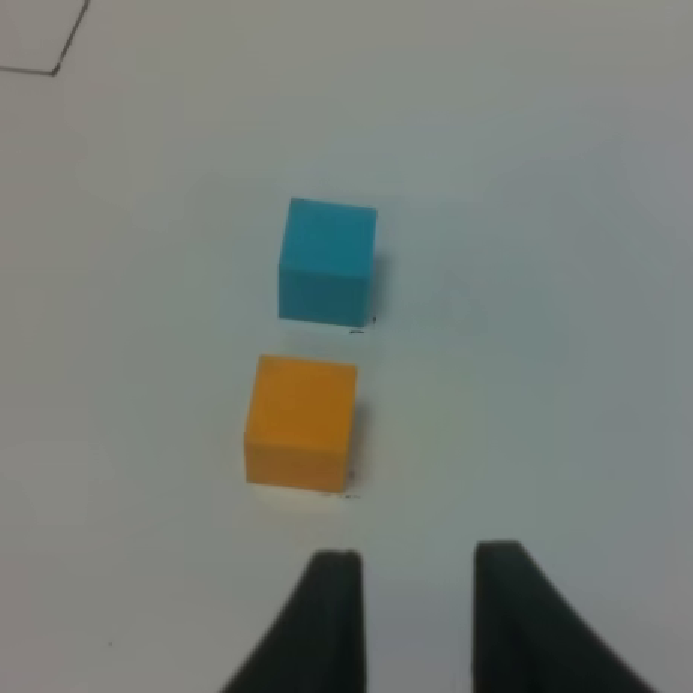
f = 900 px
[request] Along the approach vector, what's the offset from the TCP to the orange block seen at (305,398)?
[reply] 22.6 cm
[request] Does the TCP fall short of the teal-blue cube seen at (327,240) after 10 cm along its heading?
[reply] yep
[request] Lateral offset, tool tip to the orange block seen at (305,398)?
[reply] 3.1 cm left
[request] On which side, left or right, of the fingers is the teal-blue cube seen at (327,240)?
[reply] left
